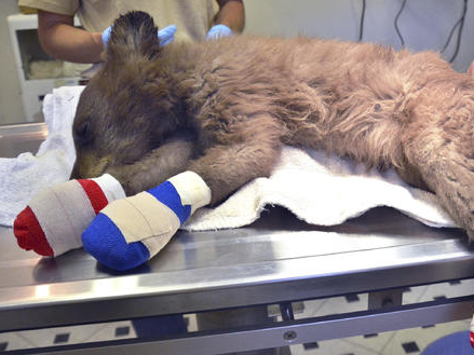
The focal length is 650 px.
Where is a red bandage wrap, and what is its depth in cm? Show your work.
Position in the image: (63, 214)
Endpoints: (18, 244), (116, 180)
Apparent span = √((116 - 18)² + (244 - 180)²) = 117 px
Real span ≈ 14.0 cm
Depth = focal length · real span / apparent span = 650 · 14.0 / 117 = 77.8 cm
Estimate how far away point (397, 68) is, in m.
0.97
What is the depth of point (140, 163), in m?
0.93
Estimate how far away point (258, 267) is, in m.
0.79
